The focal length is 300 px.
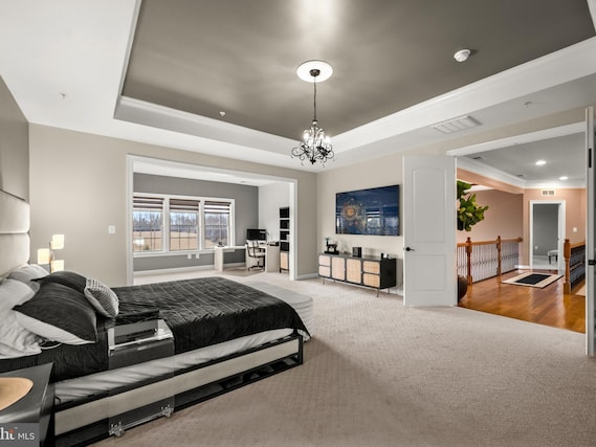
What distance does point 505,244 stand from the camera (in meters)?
7.67

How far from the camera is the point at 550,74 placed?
293cm

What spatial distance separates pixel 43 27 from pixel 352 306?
15.0 feet

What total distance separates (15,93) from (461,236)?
8175 mm

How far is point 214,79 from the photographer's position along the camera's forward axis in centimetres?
331

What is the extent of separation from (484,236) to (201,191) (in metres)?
8.75

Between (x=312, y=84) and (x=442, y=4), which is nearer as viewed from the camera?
(x=442, y=4)

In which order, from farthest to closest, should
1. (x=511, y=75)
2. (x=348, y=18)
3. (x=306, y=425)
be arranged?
(x=511, y=75)
(x=348, y=18)
(x=306, y=425)

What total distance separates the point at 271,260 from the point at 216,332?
5769 millimetres

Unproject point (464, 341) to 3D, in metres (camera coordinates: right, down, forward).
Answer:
(1.84, 1.30, 3.27)

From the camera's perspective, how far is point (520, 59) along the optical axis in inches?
115

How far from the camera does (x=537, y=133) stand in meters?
3.70

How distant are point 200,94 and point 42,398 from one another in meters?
3.33

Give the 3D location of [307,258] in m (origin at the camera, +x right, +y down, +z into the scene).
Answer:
(0.23, 0.83, 7.14)

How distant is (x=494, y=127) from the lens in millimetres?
4088

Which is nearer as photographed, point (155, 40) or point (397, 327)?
point (155, 40)

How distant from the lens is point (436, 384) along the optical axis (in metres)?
2.41

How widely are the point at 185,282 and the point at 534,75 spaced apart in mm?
4537

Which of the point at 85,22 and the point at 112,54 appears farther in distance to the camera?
the point at 112,54

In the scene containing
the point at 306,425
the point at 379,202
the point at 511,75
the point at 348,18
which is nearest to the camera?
the point at 306,425

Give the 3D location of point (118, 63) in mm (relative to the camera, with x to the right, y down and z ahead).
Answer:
(-1536, -1374, 2580)

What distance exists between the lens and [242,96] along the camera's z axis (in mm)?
3744

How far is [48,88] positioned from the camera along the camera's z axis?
302 cm
